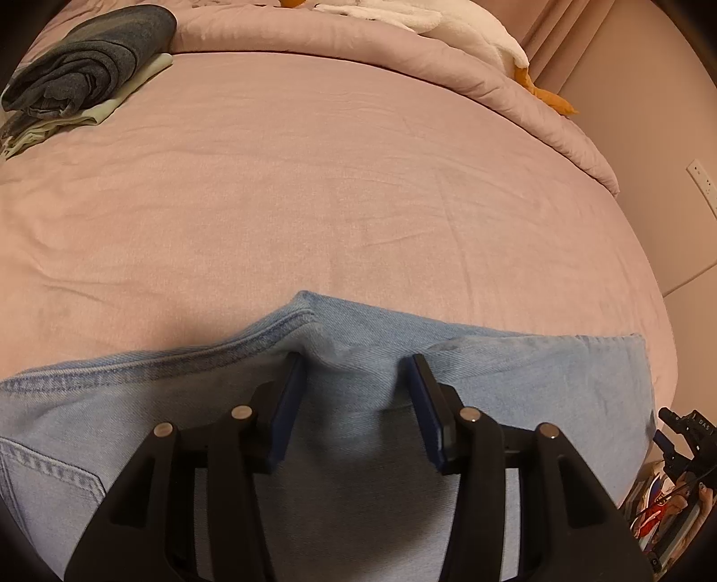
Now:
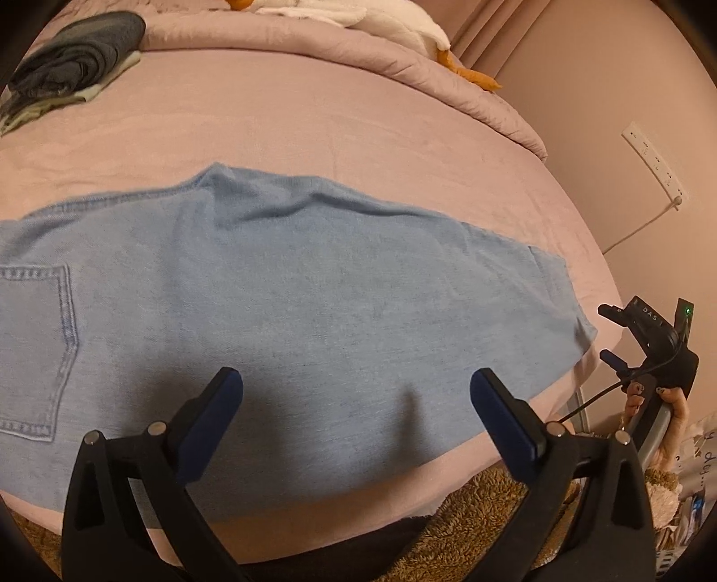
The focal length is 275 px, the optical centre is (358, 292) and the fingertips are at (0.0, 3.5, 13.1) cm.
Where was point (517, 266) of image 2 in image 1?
[616, 376]
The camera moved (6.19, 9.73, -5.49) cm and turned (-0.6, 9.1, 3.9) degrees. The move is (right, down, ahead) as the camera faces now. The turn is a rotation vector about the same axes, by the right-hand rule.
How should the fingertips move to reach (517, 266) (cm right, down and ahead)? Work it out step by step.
Match in image 1: (616, 376)
Lens distortion: too large to triangulate
Depth by eye ~ 27.5 cm
Right of the camera ~ 18.1 cm
Down from the camera ~ -3.0 cm
From the fingertips = (right, down, depth) - fingertips = (18.1, -3.0, 27.5) - (0.0, 3.5, 13.1) = (18.1, -6.5, 14.4) cm
Between the fingers? no
